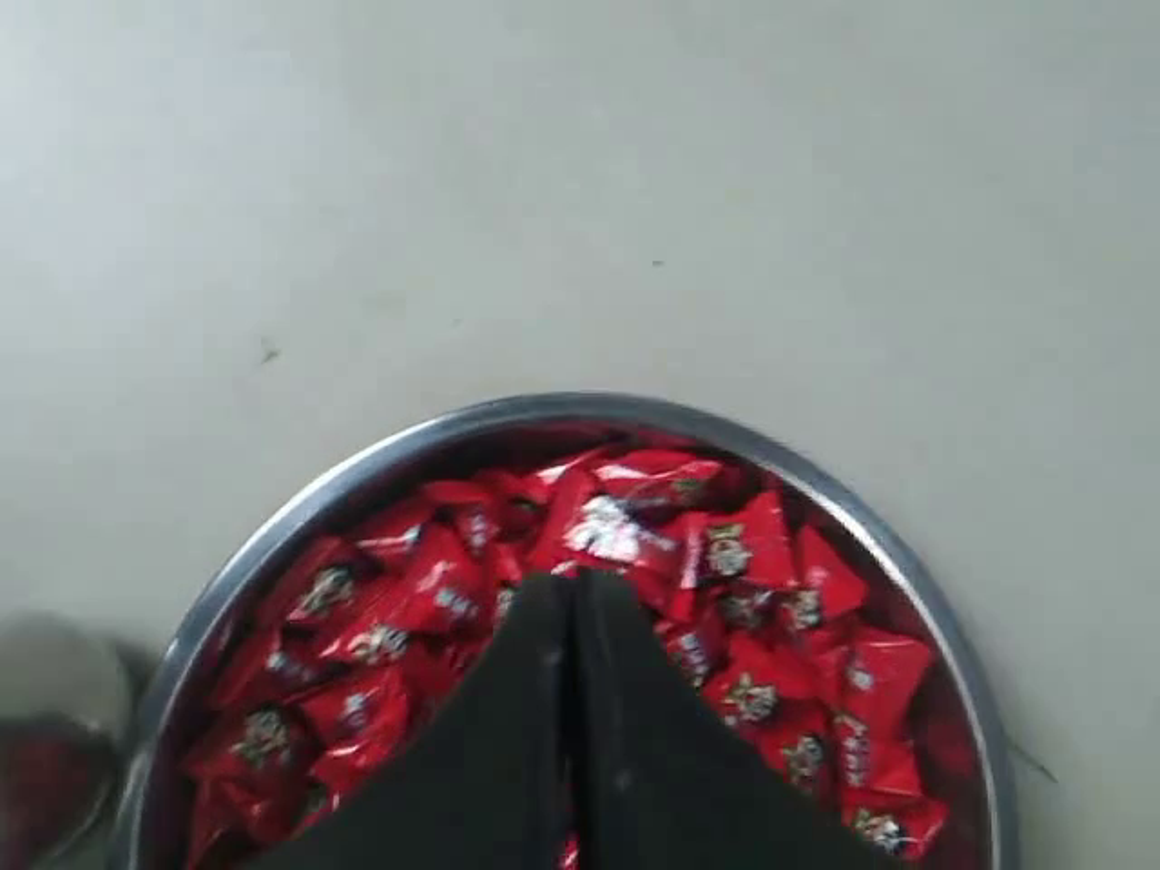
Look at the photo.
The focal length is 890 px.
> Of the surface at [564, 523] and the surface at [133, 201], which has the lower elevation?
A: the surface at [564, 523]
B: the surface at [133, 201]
B
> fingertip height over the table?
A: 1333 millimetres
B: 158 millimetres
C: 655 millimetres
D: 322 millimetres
B
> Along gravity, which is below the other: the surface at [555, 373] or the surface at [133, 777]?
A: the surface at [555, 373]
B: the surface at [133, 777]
A
